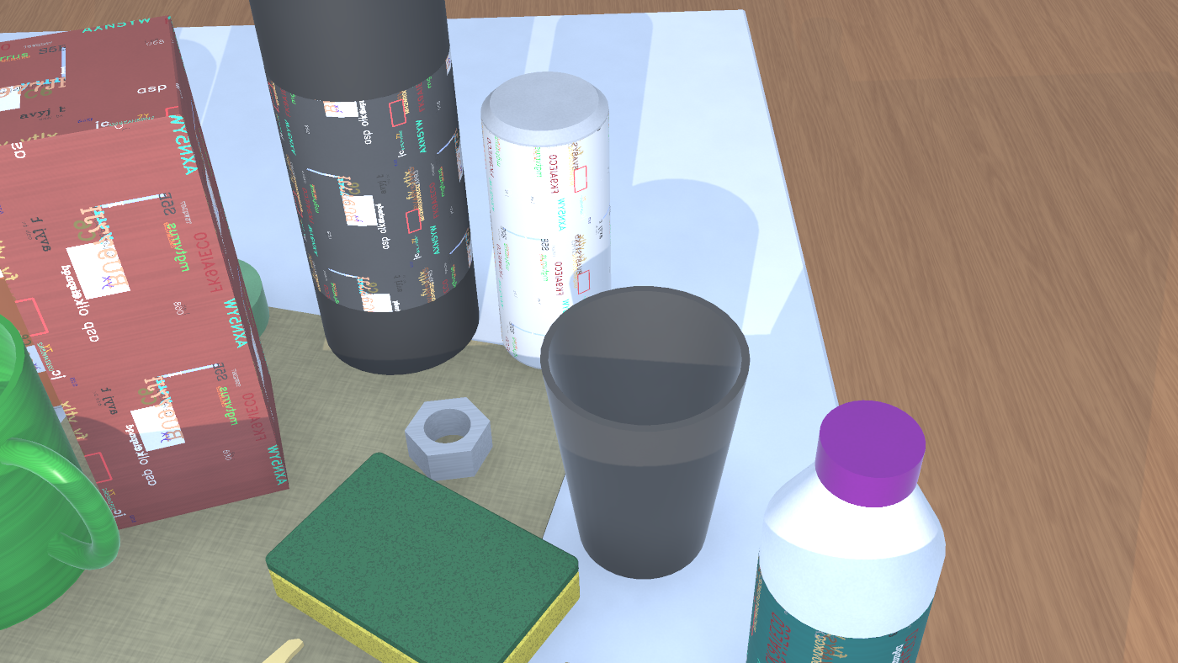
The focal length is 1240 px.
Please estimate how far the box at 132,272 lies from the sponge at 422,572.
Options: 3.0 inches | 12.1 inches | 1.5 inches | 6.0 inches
6.0 inches
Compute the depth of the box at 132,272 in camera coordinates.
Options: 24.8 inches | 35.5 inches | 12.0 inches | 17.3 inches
17.3 inches
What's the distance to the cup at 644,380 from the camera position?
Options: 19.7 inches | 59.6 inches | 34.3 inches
19.7 inches
